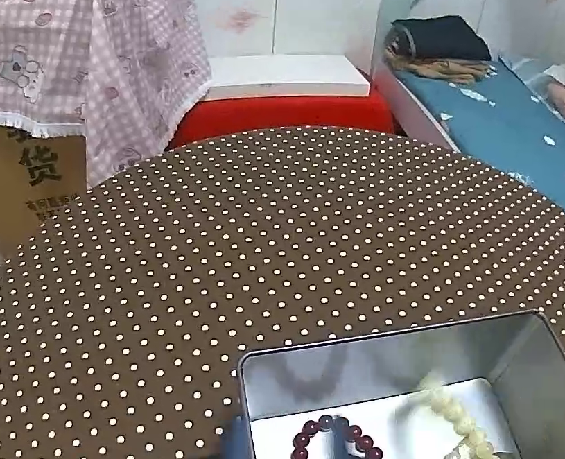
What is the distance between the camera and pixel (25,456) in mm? Roughly 176 mm from the viewpoint.
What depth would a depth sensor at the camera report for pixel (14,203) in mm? The camera is 944 mm from pixel (14,203).
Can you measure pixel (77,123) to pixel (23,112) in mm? They're about 127 mm apart.
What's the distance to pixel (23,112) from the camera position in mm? Close to 741 mm.
